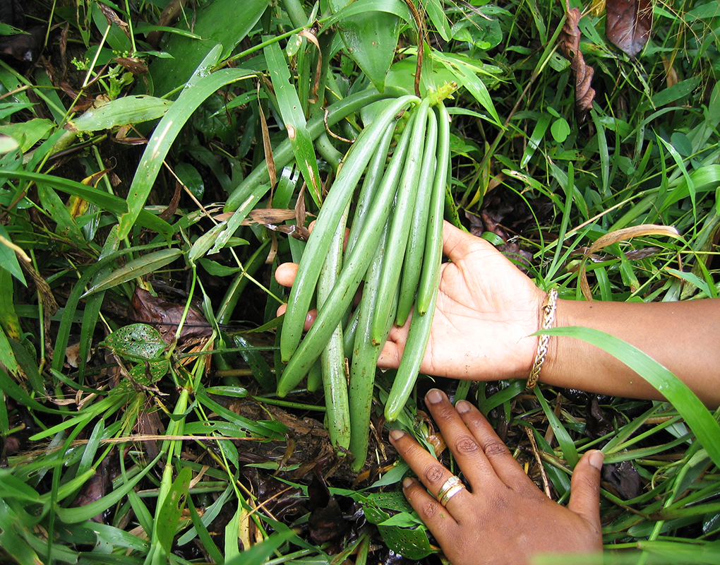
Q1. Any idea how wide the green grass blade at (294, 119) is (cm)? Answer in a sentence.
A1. For the green grass blade at (294, 119), the width is 1.3 cm.

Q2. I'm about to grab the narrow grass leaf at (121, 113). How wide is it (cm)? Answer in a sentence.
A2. The narrow grass leaf at (121, 113) is approximately 1.6 cm in width.

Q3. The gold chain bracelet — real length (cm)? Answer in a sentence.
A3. The longest visible dimension of the gold chain bracelet is 6.9 cm.

